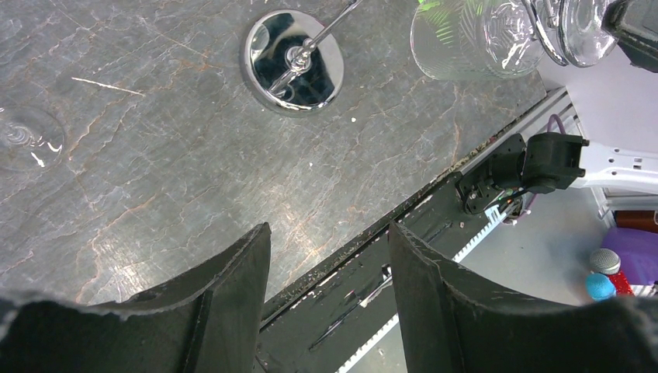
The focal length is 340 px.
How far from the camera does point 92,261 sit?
355 mm

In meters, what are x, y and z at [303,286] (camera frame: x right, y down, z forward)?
(-0.043, 0.133, 0.455)

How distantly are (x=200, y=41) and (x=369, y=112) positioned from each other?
0.828ft

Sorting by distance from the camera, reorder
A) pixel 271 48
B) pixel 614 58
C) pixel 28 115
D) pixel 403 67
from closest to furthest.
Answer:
pixel 28 115
pixel 271 48
pixel 403 67
pixel 614 58

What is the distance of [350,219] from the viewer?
0.492m

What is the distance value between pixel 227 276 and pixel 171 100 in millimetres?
374

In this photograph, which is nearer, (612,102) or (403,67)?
(403,67)

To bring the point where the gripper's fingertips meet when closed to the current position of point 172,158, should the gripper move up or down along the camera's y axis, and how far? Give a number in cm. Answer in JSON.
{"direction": "up", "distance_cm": 5.3}

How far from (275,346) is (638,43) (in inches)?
17.71

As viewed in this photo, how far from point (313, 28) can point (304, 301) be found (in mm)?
375

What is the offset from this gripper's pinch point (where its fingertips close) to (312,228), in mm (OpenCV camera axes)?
(-29, 38, 316)

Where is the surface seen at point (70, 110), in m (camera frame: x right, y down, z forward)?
(-0.282, -0.082, 0.355)

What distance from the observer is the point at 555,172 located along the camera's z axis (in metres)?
0.486

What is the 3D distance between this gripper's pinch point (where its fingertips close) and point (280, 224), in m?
0.307

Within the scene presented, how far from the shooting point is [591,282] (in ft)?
2.296

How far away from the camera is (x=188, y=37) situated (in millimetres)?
411

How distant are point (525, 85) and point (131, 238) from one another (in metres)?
0.745

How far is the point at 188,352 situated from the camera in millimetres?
64

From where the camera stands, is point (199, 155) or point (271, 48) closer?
point (199, 155)

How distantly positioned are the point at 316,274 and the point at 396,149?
0.229 m

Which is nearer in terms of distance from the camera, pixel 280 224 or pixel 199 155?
pixel 199 155

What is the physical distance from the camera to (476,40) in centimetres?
20.5

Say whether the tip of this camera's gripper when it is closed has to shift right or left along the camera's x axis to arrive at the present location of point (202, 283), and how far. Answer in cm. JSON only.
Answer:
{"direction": "left", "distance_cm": 3.1}

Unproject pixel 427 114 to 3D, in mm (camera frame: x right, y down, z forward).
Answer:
(158, -124, 568)

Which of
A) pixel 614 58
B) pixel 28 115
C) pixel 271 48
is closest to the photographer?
pixel 28 115

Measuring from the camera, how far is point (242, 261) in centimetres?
10.0

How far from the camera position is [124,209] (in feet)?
1.218
